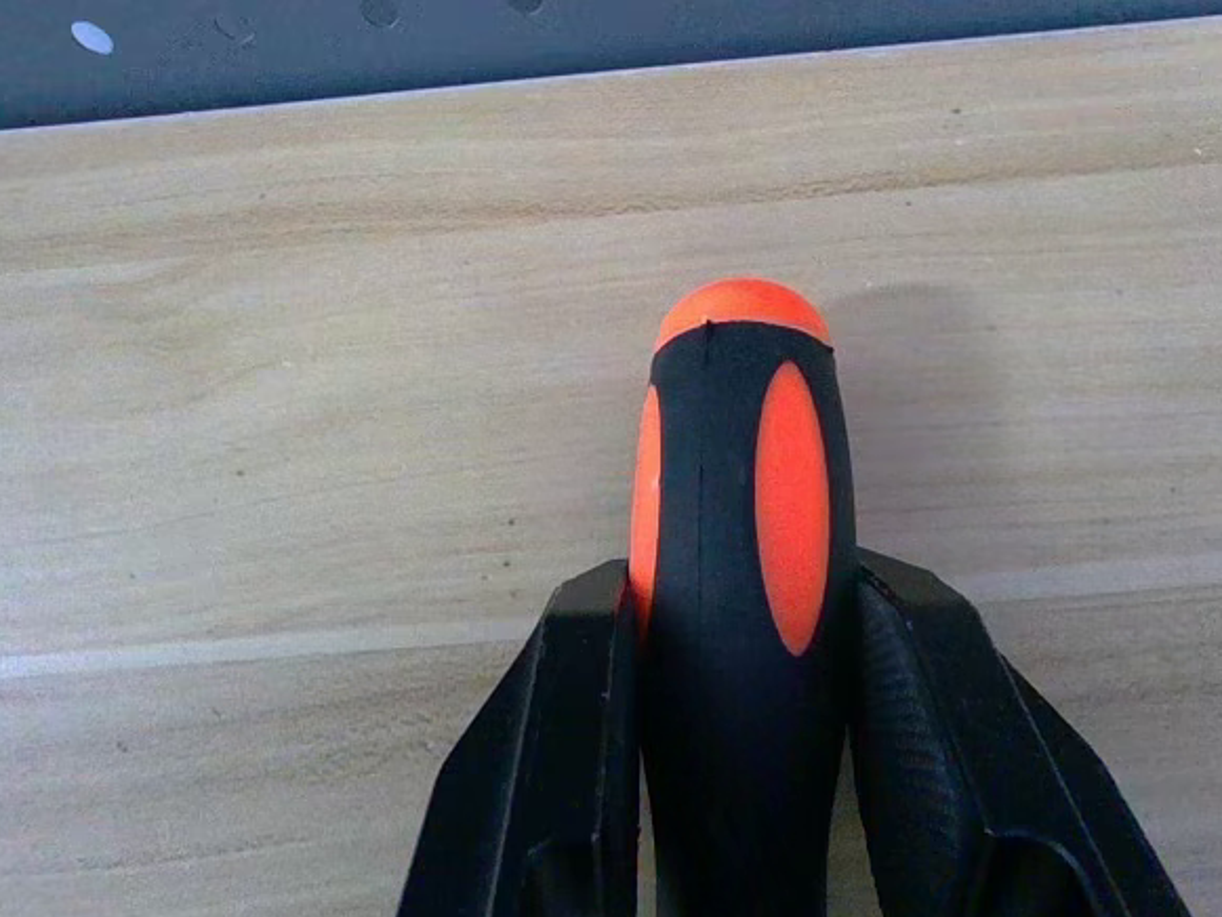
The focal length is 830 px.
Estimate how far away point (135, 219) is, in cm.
14.2
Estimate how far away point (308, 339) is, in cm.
12.8
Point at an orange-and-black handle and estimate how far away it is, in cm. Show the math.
Location: (741, 566)
Edge pixels: (644, 644), (848, 644)
Size in pixels = 848 - 644 = 204 px
Physical size ≈ 2.1 cm
Depth = focal length * physical size / size in pixels = 830 * 2.1 / 204 = 8.5 cm
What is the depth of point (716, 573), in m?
0.081
